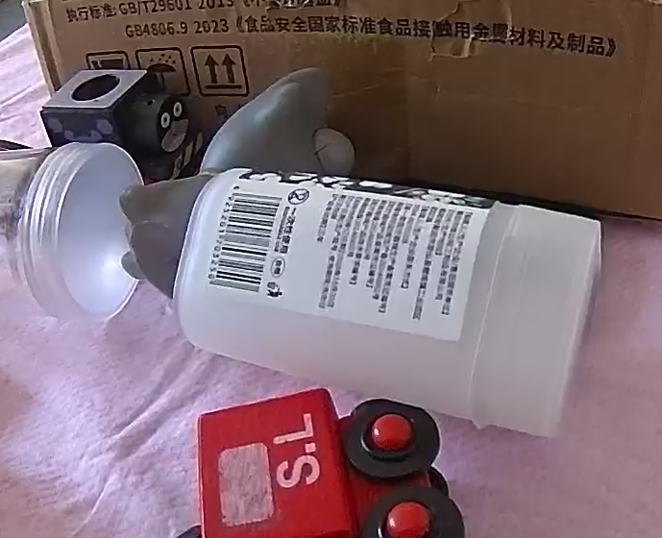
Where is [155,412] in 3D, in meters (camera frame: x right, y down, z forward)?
(-0.047, 0.037, 0.184)

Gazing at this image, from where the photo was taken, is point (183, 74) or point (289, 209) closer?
point (289, 209)

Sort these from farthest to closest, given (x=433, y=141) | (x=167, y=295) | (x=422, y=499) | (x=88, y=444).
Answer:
(x=433, y=141)
(x=167, y=295)
(x=88, y=444)
(x=422, y=499)

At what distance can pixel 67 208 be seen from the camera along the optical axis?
0.187 meters

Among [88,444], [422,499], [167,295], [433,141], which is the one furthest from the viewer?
[433,141]

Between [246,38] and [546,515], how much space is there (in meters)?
0.170

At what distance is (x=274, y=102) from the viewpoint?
7.74 inches

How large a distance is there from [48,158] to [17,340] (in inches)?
2.38

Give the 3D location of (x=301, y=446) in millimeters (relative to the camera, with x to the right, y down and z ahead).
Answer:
(-6, 34, 137)

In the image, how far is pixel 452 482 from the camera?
0.157 meters

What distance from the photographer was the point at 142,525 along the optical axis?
6.19 inches

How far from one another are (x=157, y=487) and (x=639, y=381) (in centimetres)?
12.6

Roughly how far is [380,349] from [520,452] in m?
0.054

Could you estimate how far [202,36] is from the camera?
0.230m

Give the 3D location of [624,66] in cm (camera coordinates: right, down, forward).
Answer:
(7.9, -5.9, 18.4)

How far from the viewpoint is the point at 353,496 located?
0.129 m

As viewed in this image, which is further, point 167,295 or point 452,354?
point 167,295

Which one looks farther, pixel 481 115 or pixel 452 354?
pixel 481 115

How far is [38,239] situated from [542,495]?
0.146 meters

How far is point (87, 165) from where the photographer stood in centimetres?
19.4

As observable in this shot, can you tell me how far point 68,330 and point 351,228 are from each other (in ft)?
0.390

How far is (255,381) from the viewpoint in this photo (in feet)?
0.616

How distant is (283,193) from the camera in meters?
0.145
